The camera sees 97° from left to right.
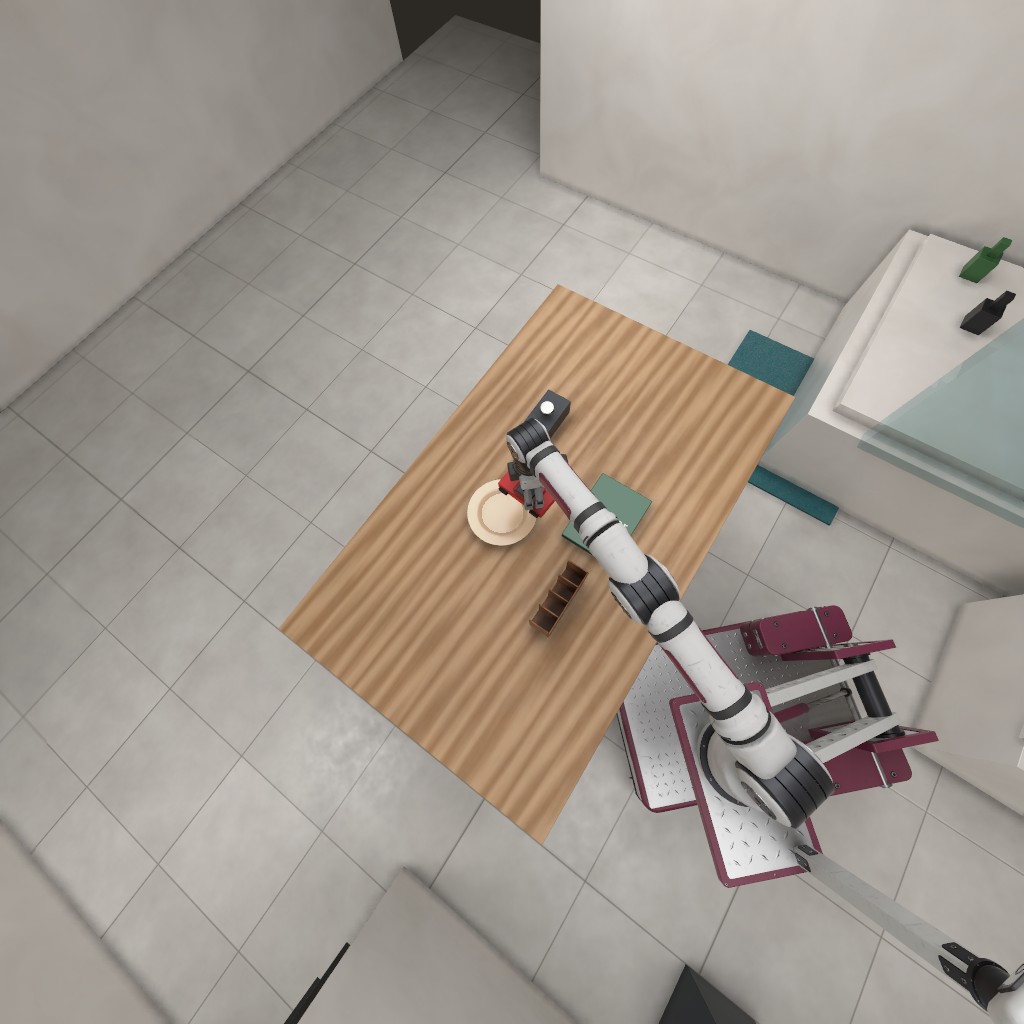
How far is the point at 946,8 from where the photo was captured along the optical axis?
58.11 inches

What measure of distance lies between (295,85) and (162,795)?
3.952 meters

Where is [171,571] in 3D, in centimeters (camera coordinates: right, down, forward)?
(-159.8, 27.9, 210.9)

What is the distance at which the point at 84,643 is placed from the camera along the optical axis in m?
2.019

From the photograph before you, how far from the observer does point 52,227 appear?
88.87 inches

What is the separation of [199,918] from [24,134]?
3.390m

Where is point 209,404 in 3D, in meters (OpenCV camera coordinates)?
(-1.622, -0.576, 2.409)

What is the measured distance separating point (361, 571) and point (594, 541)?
2.475 feet

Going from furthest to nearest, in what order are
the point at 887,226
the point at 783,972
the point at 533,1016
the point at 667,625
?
1. the point at 887,226
2. the point at 783,972
3. the point at 533,1016
4. the point at 667,625

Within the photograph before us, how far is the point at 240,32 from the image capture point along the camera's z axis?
246.8 centimetres

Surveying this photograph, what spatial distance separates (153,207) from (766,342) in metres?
3.470

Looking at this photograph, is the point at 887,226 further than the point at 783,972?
Yes

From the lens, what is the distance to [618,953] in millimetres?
1558

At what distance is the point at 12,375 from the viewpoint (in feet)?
7.961

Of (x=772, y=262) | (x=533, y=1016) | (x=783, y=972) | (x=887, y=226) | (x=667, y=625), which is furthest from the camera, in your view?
(x=772, y=262)

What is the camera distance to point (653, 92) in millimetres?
2134

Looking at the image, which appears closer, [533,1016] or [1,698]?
[533,1016]

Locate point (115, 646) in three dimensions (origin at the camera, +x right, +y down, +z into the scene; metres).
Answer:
(-1.771, 0.601, 2.007)

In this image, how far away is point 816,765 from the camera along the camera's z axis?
2.370 ft

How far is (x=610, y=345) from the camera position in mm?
1457

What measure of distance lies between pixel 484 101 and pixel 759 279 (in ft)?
7.544

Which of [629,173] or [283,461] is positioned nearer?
[283,461]

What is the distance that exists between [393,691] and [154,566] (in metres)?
1.708
